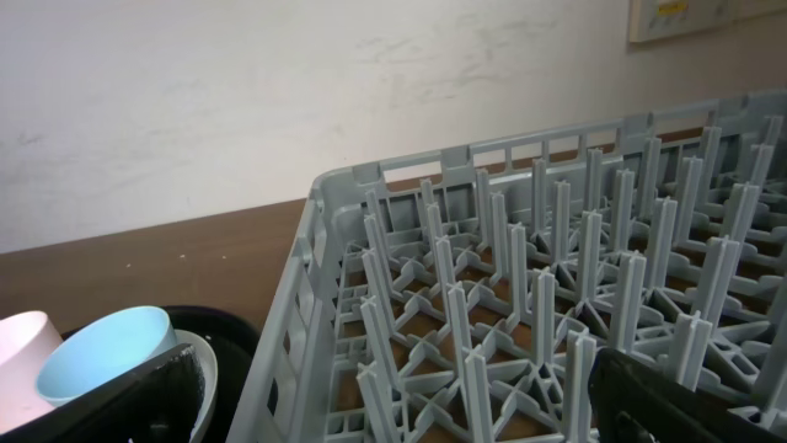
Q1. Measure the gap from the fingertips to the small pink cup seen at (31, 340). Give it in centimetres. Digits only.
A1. 30.4

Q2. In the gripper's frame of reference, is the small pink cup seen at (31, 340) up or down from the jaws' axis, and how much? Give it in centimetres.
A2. down 11.5

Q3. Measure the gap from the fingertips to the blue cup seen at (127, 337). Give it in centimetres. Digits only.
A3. 27.4

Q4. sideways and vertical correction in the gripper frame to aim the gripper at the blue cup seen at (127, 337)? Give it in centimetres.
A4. left 19.1; down 12.5

